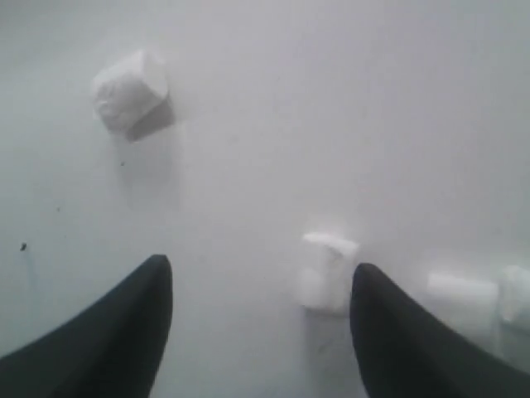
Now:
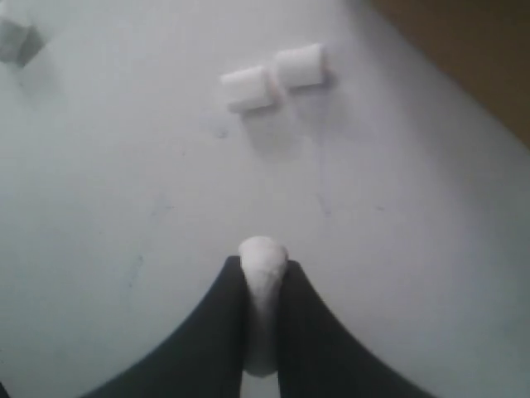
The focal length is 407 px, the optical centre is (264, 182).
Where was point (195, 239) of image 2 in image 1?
out of view
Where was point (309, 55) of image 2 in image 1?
out of view
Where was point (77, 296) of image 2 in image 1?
out of view
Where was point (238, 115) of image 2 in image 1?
hidden
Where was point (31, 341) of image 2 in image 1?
out of view
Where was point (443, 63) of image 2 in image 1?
out of view
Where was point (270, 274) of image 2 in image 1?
moved
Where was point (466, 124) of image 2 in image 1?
out of view
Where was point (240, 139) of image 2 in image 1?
hidden
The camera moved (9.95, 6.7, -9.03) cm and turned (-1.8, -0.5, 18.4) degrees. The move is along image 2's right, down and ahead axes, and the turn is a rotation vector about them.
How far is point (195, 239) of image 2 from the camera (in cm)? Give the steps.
In image 1: out of view, so can't triangulate
Depth ≈ 26.7 cm
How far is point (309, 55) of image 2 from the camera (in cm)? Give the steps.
In image 1: out of view, so can't triangulate
Depth ≈ 22.7 cm
